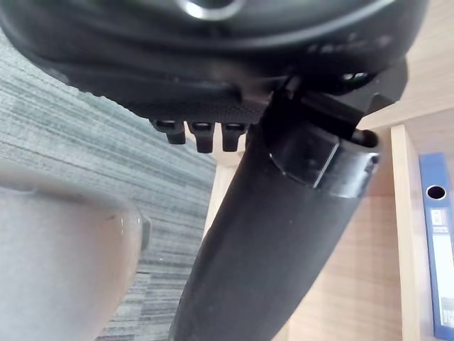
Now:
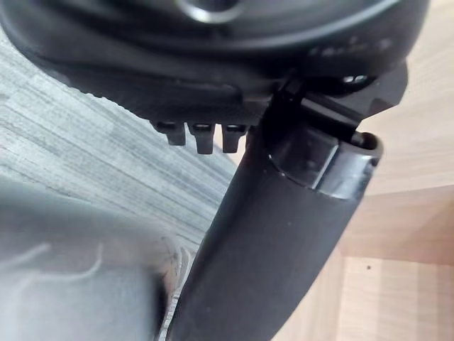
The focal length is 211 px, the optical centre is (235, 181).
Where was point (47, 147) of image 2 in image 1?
out of view
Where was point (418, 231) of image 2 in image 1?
hidden
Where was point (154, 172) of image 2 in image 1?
[82, 148]
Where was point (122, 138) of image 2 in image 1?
[29, 113]
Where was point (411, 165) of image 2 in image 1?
hidden
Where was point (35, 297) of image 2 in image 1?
out of view
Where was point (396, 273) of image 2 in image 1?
hidden
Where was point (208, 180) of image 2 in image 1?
[150, 149]
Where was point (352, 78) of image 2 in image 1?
on the gripper
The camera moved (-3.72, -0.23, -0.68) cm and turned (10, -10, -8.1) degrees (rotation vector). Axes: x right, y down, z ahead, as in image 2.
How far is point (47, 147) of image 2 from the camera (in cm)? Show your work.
In image 1: out of view, so can't triangulate
Estimated depth ≈ 39.1 cm
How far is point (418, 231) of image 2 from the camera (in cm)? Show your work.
In image 1: hidden, so can't triangulate
Estimated depth ≈ 44.6 cm
